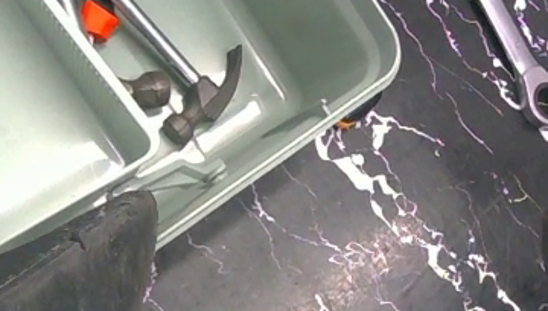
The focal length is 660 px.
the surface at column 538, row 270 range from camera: 436 mm
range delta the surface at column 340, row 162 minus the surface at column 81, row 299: 294 mm
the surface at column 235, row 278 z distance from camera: 379 mm
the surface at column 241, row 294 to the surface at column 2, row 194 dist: 175 mm
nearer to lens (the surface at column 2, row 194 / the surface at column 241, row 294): the surface at column 2, row 194
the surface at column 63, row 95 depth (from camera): 240 mm
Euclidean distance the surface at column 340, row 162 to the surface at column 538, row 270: 160 mm
